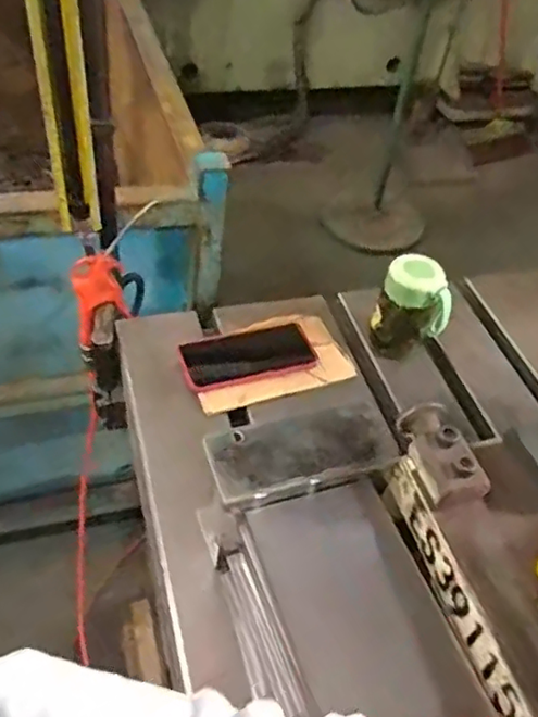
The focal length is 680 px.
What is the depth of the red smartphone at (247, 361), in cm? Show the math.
Edge pixels: (183, 371), (308, 340)
Physical size across the view ≈ 15.8 cm
Size in the image = √((308 − 183)² + (371 − 340)²) = 129 px
Depth = focal length × physical size / size in the image = 680 × 15.8 / 129 = 83.3 cm
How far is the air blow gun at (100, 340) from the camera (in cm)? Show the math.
Edge pixels: (95, 252), (118, 429)
Physical size across the view ≈ 23.7 cm
Size in the image = √((118 − 95)² + (429 − 252)²) = 178 px
Depth = focal length × physical size / size in the image = 680 × 23.7 / 178 = 90.5 cm
